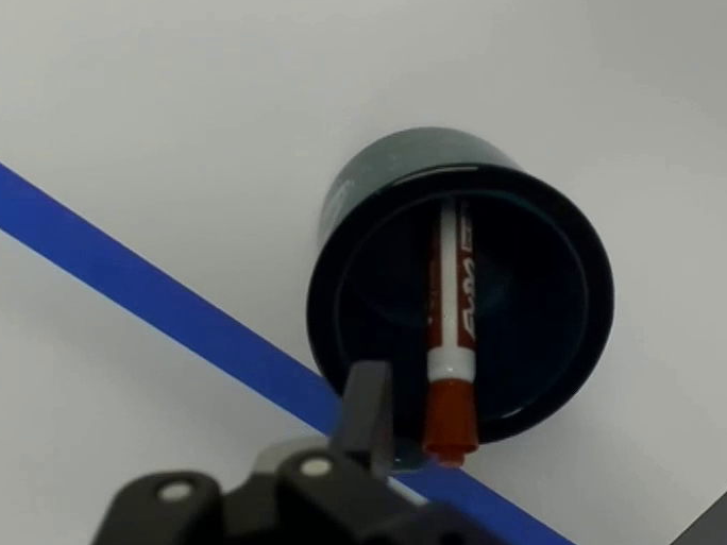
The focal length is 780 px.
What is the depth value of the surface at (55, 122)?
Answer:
321 millimetres
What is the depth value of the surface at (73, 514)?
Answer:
386 millimetres
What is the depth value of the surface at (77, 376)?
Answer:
360 millimetres
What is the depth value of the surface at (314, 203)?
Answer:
337 millimetres
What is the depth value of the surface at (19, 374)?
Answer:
358 millimetres
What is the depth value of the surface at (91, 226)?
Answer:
337 millimetres
